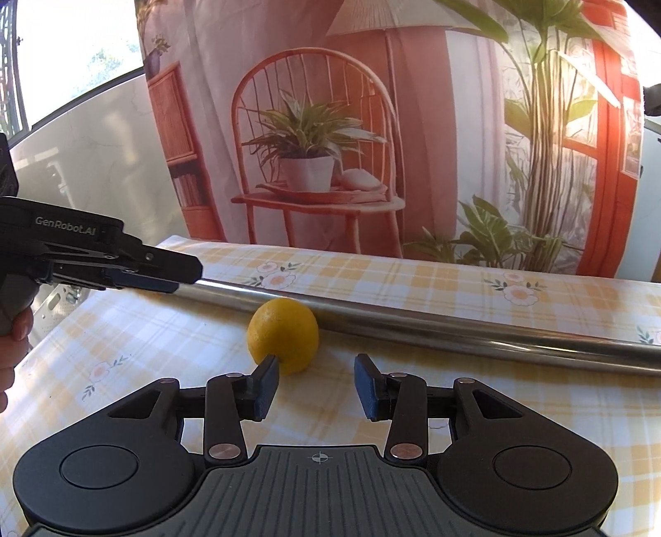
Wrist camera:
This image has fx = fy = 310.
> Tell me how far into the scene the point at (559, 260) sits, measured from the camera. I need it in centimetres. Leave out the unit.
46.5
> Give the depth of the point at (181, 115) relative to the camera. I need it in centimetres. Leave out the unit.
70.8
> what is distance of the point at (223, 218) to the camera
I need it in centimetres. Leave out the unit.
86.2
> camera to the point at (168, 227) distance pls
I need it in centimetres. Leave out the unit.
117.7
